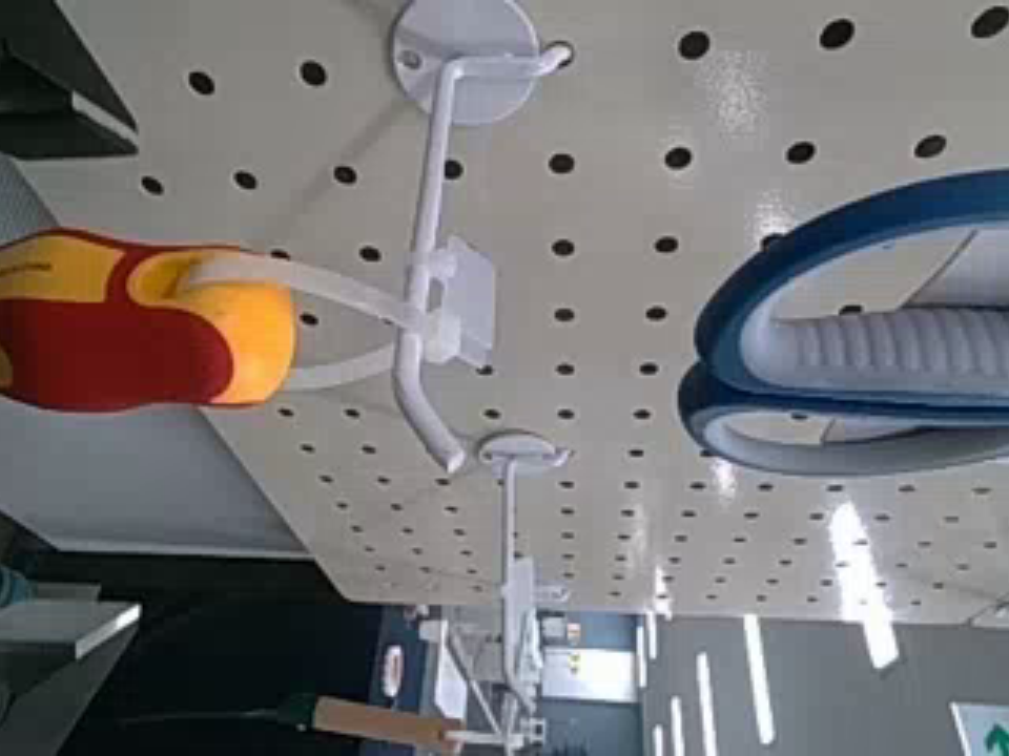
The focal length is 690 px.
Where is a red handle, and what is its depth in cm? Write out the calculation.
Location: (55, 322)
Endpoints: (89, 234), (89, 411)
Span in pixels = 411 − 234 = 177 px
True span ≈ 2.9 cm
Distance from the camera = focal length × true span / span in pixels = 690 × 2.9 / 177 = 11.3 cm
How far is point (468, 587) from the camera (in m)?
0.441
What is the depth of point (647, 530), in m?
0.348
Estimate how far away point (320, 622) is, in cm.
142.0
